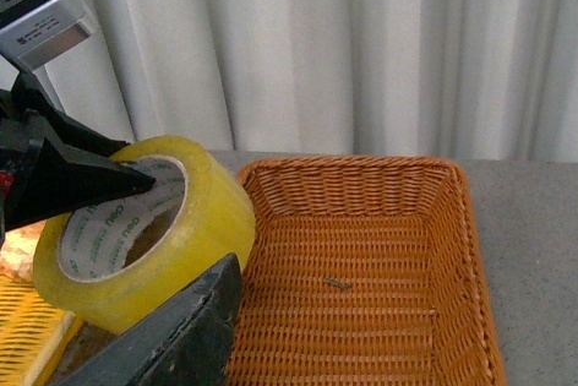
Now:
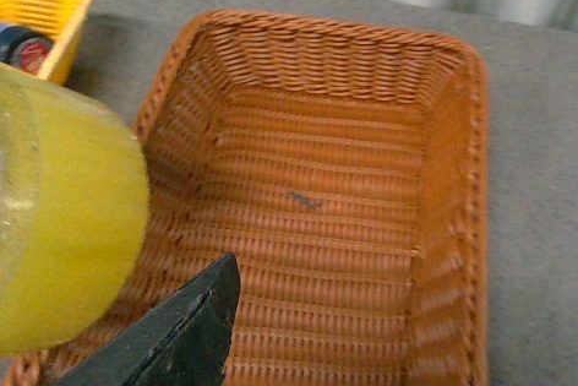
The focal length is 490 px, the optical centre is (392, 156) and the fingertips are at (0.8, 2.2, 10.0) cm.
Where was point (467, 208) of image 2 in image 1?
[467, 259]
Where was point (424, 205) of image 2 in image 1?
[434, 278]
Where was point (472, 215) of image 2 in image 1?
[471, 262]
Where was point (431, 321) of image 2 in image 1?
[453, 357]
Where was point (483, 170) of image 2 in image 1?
[473, 232]
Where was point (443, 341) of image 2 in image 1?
[466, 369]
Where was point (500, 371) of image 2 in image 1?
out of view
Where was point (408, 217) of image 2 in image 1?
[422, 288]
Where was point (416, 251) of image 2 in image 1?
[433, 310]
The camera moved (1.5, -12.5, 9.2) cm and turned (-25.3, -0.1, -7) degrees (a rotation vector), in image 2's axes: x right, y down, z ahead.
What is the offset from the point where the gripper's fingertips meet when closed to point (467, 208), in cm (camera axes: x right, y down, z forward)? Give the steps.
In image 1: (467, 259)
Lens distortion: small
Corrected for the turn = (467, 259) rotated by (25.3, 0.1, 7) degrees = (468, 48)
Disparity in y = 48 - 208 = -160 px
Pixels from centre = 48 - 156 = -108 px
Depth = (focal length * move down - pixels from centre * move ahead) / disparity = (490 * (-12.5) - (-108) * 9.2) / (-160) = (-6125 - (-993.6)) / (-160) = -5131.4 / (-160) = 32.1 cm
Right of the camera = (x - centre x) * depth / focal length = (467 - 392) * 32.1 / 490 = 4.9 cm
Down from the camera = (y - centre y) * depth / focal length = (208 - 156) * 32.1 / 490 = 3.4 cm
Offset = (right, down, depth) - fingertips = (4.9, 3.4, 32.1) - (0.8, 2.2, 10.0) = (4.1, 1.2, 22.1) cm
Between the fingers? no
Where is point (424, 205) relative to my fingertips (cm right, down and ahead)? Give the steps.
In image 1: (434, 278)
Lens distortion: small
Corrected for the turn = (434, 278) rotated by (25.3, 0.1, 7) degrees = (433, 63)
Disparity in y = 63 - 205 = -142 px
Pixels from centre = 63 - 156 = -93 px
Depth = (focal length * move down - pixels from centre * move ahead) / disparity = (490 * (-12.5) - (-93) * 9.2) / (-142) = (-6125 - (-855.6)) / (-142) = -5269.4 / (-142) = 37.1 cm
Right of the camera = (x - centre x) * depth / focal length = (424 - 392) * 37.1 / 490 = 2.4 cm
Down from the camera = (y - centre y) * depth / focal length = (205 - 156) * 37.1 / 490 = 3.7 cm
Offset = (right, down, depth) - fingertips = (2.4, 3.7, 37.1) - (0.8, 2.2, 10.0) = (1.6, 1.5, 27.1) cm
Between the fingers? no
